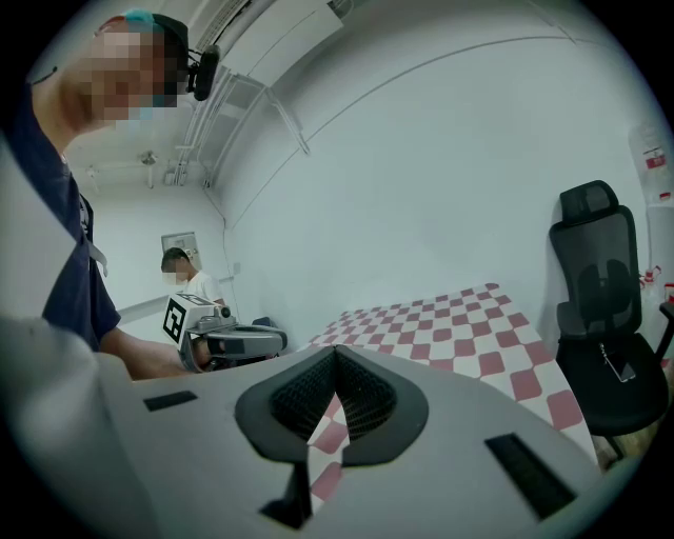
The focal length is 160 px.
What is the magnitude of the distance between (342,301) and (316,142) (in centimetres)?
111.4

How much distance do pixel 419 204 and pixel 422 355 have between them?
27.22 inches

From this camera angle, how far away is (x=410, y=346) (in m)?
0.509

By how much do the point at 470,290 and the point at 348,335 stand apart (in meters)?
0.680

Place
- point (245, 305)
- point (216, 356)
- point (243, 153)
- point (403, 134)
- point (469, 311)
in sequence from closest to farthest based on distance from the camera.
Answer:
point (216, 356) → point (469, 311) → point (403, 134) → point (243, 153) → point (245, 305)

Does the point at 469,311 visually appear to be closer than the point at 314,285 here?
Yes

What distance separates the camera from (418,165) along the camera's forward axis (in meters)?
0.683

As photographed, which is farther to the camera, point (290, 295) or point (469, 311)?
point (290, 295)

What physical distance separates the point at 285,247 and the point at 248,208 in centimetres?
61.8

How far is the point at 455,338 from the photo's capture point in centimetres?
43.7

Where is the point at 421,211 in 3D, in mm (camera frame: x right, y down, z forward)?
(429, -286, 743)

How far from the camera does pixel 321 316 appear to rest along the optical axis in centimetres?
125.3

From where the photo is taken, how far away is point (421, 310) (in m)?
0.734

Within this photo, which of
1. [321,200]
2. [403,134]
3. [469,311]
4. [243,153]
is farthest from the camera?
[243,153]

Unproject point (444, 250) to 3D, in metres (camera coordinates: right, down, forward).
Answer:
(0.549, -0.084, 0.730)

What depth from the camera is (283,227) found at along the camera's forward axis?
3.975 feet

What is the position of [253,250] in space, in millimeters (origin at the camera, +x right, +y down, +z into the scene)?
(-852, -164, 1476)

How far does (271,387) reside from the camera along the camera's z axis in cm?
6.2

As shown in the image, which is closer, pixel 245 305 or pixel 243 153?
pixel 243 153

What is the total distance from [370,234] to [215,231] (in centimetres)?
163.9

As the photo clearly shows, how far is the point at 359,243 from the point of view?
0.953 meters

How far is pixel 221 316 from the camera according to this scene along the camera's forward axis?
0.695 ft

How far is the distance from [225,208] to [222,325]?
1852mm
